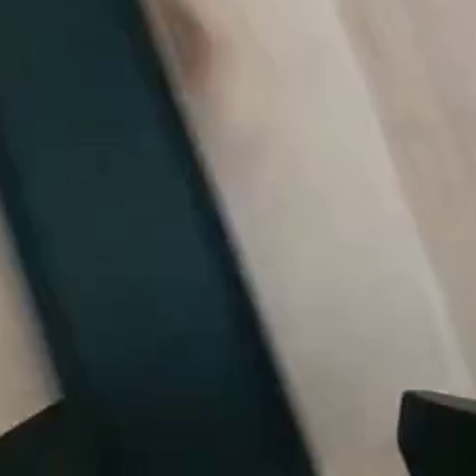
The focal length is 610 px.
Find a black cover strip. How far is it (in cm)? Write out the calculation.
Position in the image: (162, 360)
Endpoints: (21, 259), (211, 195)
Size in pixels = sqrt((211 - 21)^2 + (259 - 195)^2) = 200 px
True size ≈ 5.1 cm
Depth = focal length * true size / size in pixels = 610 * 5.1 / 200 = 15.6 cm
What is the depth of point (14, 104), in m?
0.16
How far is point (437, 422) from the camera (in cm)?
9.4
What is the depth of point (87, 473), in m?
0.10
